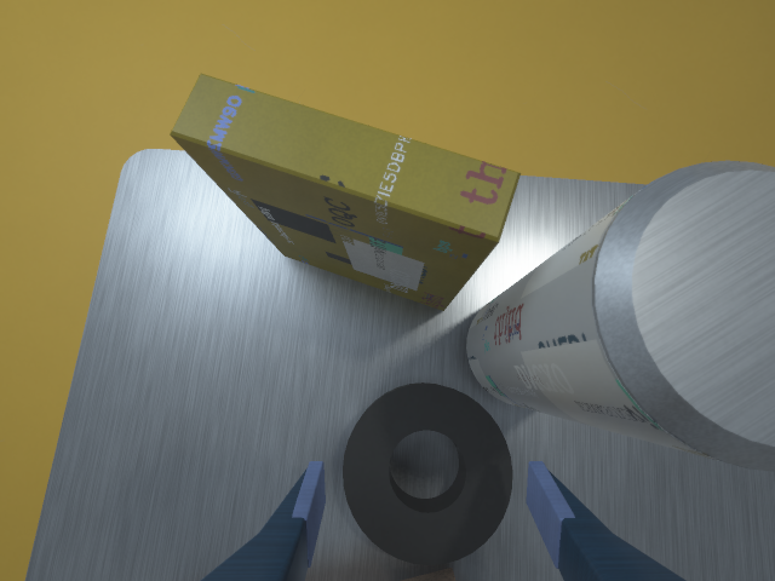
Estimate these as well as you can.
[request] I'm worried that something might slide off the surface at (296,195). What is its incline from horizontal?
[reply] 90 degrees.
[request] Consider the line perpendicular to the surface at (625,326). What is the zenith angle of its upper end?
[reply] 45 degrees.
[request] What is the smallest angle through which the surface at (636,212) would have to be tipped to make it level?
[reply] 45 degrees.
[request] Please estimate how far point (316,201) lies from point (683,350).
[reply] 3.4 inches.
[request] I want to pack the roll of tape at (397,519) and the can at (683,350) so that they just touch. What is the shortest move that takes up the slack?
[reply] 0.3 inches.
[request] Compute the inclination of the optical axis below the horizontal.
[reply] 79 degrees.
